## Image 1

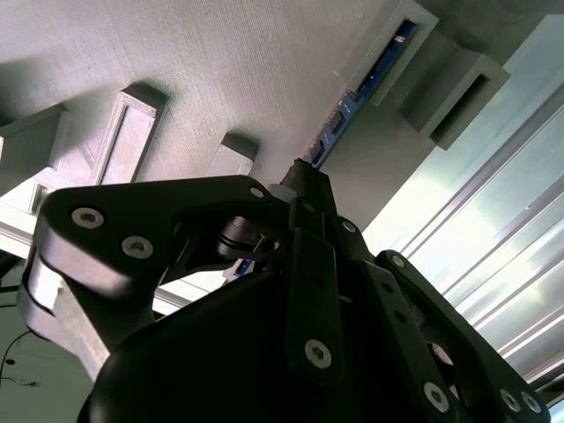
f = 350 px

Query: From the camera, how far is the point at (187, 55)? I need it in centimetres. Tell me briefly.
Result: I'd say 14.7cm.
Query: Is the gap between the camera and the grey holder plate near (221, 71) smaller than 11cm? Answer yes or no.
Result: no
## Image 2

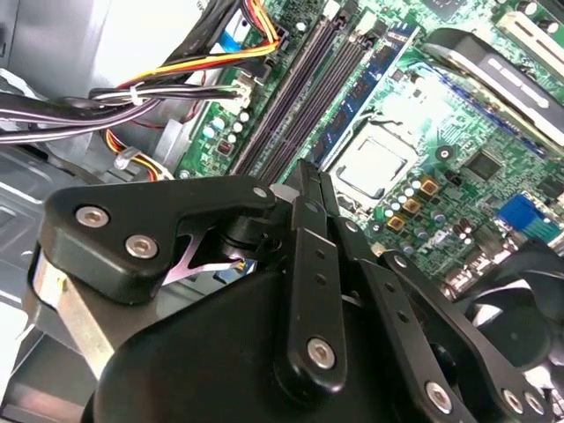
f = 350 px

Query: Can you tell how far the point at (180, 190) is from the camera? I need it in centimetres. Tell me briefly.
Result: Roughly 9.8cm.
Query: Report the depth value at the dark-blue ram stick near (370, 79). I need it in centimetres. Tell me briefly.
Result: That's 17.8cm.
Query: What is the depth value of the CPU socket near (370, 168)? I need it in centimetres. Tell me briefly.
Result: It's 24.8cm away.
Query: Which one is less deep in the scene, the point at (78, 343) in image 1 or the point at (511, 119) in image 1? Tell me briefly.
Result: It looks like the point at (78, 343) in image 1 is nearer.
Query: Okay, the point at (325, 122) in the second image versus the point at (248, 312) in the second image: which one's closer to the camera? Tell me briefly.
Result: It's the point at (248, 312) in the second image.
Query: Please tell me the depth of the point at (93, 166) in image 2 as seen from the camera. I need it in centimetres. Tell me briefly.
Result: That's 23.7cm.
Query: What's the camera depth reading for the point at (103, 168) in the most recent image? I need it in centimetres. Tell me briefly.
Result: Looks like 23.9cm.
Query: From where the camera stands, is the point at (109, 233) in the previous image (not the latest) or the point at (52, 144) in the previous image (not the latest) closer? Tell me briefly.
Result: The point at (109, 233) in the previous image (not the latest).
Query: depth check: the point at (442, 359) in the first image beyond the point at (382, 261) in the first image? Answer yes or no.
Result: no
